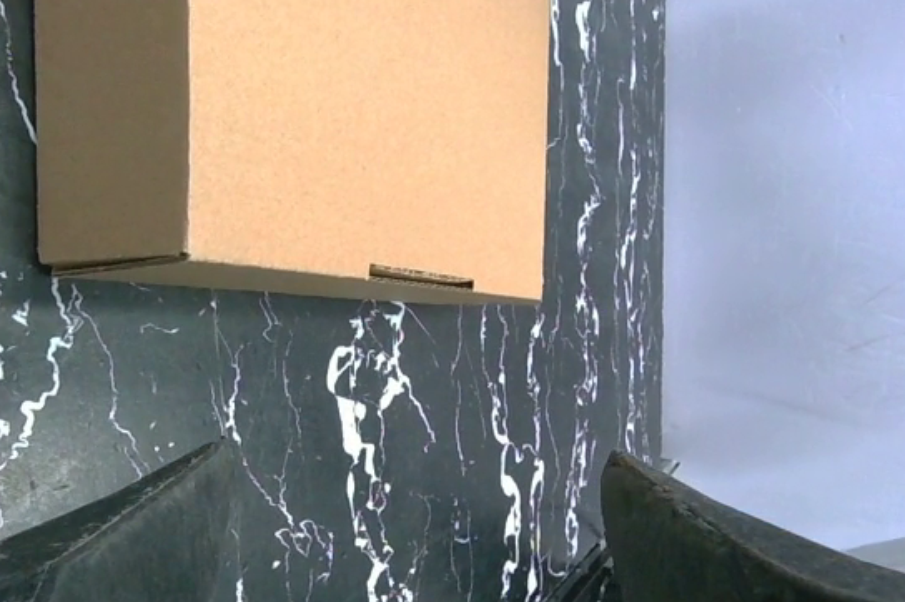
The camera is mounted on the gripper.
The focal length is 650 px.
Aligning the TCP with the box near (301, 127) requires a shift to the left.
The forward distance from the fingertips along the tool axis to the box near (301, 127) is 70mm.
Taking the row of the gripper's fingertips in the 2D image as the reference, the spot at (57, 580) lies below it.
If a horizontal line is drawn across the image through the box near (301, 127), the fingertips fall below it.
